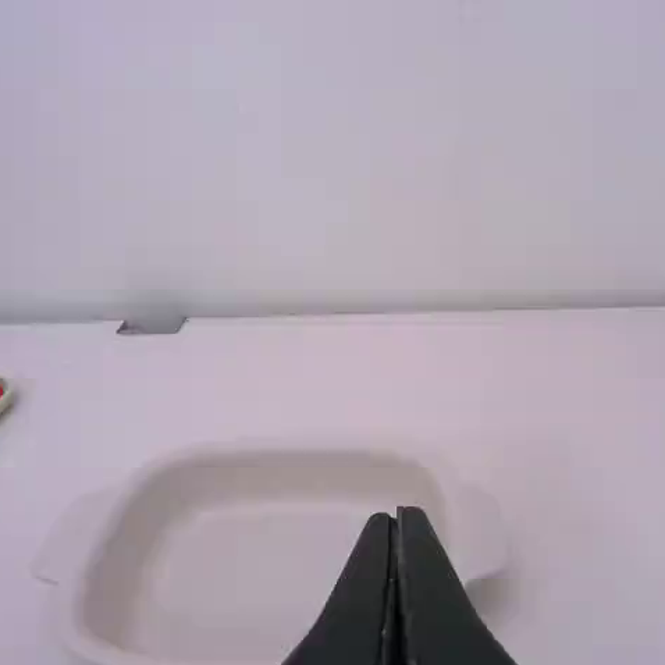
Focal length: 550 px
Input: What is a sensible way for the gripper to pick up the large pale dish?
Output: Grip a side handle and keep it level.
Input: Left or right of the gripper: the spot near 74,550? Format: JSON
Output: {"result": "left"}
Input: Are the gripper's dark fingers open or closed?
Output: The gripper is closed, with its fingers pressed together.
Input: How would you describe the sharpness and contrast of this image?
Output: The image is soft and slightly blurry, with low contrast between the pale surfaces.
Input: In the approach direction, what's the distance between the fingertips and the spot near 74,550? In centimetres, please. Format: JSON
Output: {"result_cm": 12.9}
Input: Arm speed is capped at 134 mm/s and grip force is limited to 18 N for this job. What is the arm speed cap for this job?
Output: The arm speed is capped at 134 mm/s.
